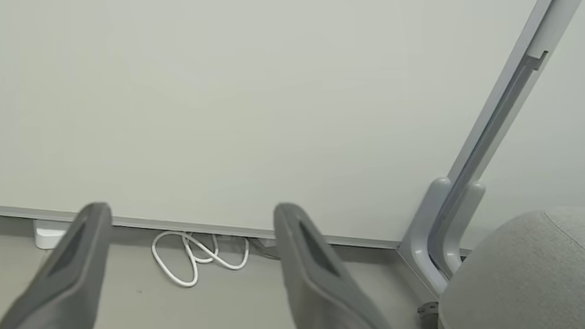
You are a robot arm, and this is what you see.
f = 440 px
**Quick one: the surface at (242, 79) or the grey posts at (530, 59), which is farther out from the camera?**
grey posts at (530, 59)

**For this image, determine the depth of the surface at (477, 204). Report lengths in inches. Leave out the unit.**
37.9

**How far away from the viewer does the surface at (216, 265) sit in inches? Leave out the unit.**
33.0

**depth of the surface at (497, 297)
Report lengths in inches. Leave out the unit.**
24.7

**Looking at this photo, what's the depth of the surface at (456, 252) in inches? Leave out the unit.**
38.6

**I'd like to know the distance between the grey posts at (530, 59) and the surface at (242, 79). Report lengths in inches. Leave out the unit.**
19.7

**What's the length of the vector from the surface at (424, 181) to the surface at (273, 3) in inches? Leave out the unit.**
18.1

